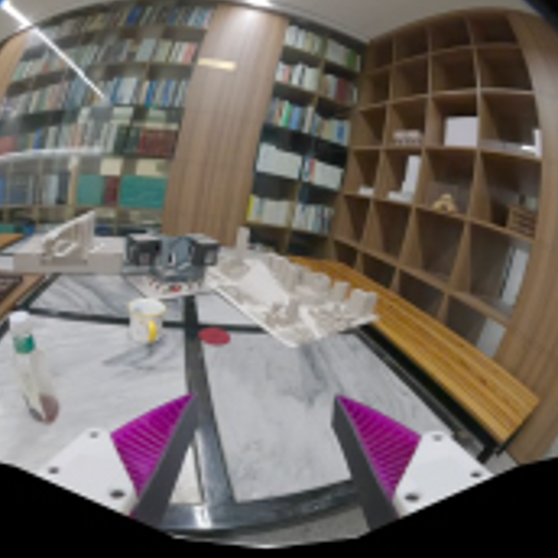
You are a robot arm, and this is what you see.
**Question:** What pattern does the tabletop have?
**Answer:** Grey marble-like veining

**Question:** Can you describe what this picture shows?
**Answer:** A gripper with two magenta-lined fingers faces a table holding a bottle, a mug and white architectural-looking models, in a room lined with bookshelves.

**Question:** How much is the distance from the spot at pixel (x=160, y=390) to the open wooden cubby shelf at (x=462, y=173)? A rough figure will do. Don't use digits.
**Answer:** Two thousand four hundred eighty-seven millimetres

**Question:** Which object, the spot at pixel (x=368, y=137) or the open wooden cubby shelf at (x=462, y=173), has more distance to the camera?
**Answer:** The spot at pixel (x=368, y=137)

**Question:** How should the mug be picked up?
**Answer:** Grip it gently by its handle or sides and keep it upright in case there is liquid inside.

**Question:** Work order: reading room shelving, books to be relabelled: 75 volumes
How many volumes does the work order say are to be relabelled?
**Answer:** 75 volumes

